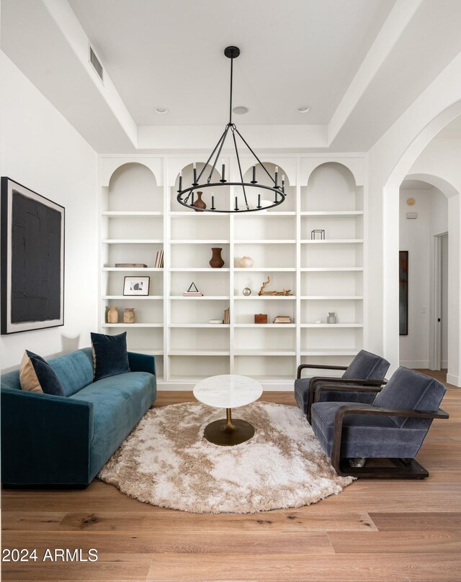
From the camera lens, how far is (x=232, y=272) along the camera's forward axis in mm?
4953

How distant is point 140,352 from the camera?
5.15 metres

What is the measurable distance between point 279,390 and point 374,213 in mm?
2586

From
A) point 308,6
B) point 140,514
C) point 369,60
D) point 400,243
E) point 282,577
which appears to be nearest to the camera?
point 282,577

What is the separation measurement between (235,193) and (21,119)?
2.76 meters

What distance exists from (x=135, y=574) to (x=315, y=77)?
406 cm

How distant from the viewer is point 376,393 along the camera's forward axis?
342 centimetres

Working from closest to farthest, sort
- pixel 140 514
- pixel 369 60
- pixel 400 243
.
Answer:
pixel 140 514, pixel 369 60, pixel 400 243

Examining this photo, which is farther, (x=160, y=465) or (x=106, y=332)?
(x=106, y=332)

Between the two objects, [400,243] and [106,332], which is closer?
[106,332]

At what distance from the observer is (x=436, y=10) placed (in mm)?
2408

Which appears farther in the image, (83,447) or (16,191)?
(16,191)

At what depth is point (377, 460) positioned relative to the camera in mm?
2916

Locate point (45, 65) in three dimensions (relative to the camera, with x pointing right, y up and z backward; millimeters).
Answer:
(-1448, 1766, -2936)

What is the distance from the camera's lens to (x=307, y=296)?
4.96 metres

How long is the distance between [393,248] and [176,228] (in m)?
2.86

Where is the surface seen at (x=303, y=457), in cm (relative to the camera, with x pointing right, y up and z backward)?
(56, -127, -288)

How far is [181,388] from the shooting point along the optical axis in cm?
497

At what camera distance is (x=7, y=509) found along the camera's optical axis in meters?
2.24

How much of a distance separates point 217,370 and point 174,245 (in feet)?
6.10

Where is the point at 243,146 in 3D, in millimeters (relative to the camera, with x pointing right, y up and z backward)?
(172, 1868, -4852)

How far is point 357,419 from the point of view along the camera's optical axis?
2701 mm

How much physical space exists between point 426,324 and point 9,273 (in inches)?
235
